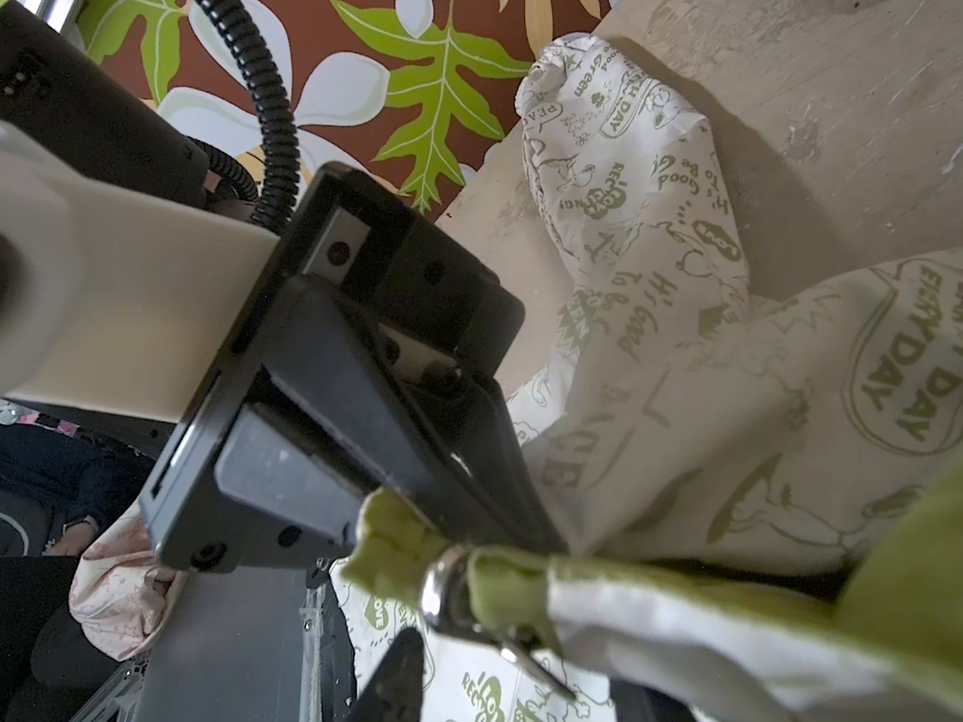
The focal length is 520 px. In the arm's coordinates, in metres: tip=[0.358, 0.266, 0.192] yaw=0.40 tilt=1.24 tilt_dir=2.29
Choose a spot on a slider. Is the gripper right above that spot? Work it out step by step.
Slider: at (446, 591)
Going straight down, the gripper lands at: (514, 654)
Gap right in the image ~ 0.008 m (measured in the arm's xy plane; from this camera angle, the point appears left of the landing spot)
Gap up in the image ~ 0.003 m
Image right, in the arm's axes = (cos(yaw), sin(yaw)) = (cos(0.40), sin(0.40)) = (0.921, 0.389)
Image up, in the arm's axes = (-sin(yaw), cos(yaw)) = (-0.389, 0.921)
Move = gap right * image right + gap up * image up = 0.008 * (0.921, 0.389) + 0.003 * (-0.389, 0.921) = (0.006, 0.006) m
Target = tip + move = (0.358, 0.266) + (0.006, 0.006) = (0.364, 0.272) m
Length of the move = sqrt(0.006**2 + 0.006**2) = 0.008 m
Lined up (within 0.02 m)? 0.008 < 0.02, so yes
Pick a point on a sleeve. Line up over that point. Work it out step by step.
Sleeve: at (625, 159)
Going straight down, the gripper lands at: (514, 654)
Gap right in the image ~ -0.025 m (measured in the arm's xy plane; from this camera angle, the point appears right of the landing spot)
Gap up in the image ~ 0.349 m
Image right, in the arm's axes = (cos(yaw), sin(yaw)) = (cos(0.40), sin(0.40)) = (0.921, 0.389)
Image up, in the arm's axes = (-sin(yaw), cos(yaw)) = (-0.389, 0.921)
Move = gap right * image right + gap up * image up = -0.025 * (0.921, 0.389) + 0.349 * (-0.389, 0.921) = (-0.159, 0.312) m
Target = tip + move = (0.358, 0.266) + (-0.159, 0.312) = (0.199, 0.578) m
Length of the move = sqrt((-0.159)**2 + 0.312**2) = 0.350 m
Lined up already (within 0.02 m)? 0.350 >= 0.02, so no
